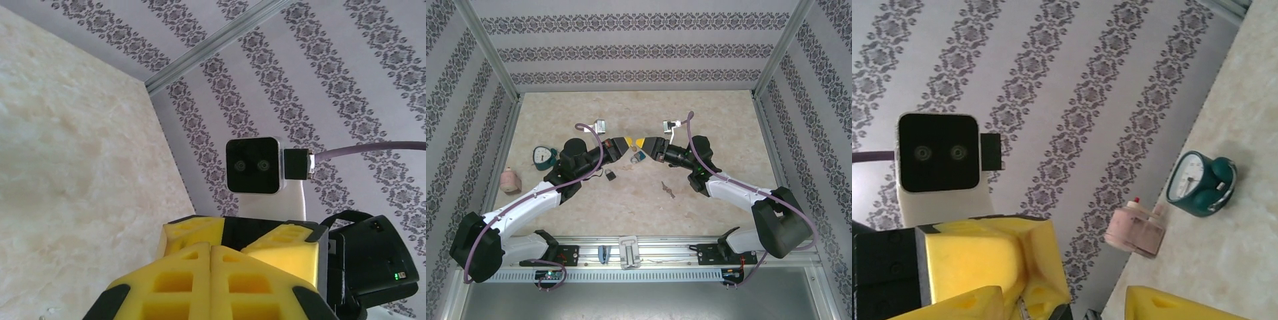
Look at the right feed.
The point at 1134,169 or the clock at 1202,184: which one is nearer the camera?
the clock at 1202,184
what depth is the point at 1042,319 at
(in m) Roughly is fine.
0.13 meters
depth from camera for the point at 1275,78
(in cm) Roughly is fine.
49 centimeters
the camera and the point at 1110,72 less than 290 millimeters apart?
no
